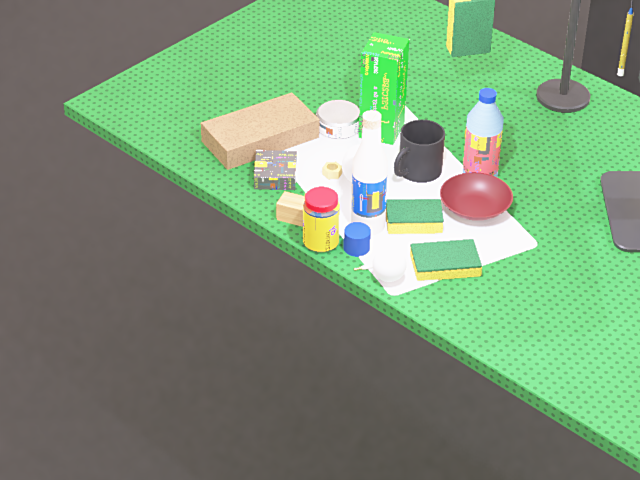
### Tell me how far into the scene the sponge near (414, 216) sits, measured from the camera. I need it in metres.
2.63

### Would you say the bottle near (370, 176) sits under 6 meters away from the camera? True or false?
True.

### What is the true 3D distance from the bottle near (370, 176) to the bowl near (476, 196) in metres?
0.25

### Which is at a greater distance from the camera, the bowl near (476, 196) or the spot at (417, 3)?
spot at (417, 3)

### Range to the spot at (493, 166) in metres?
2.73

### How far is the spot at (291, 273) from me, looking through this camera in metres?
3.79

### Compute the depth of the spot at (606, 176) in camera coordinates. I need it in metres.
2.76

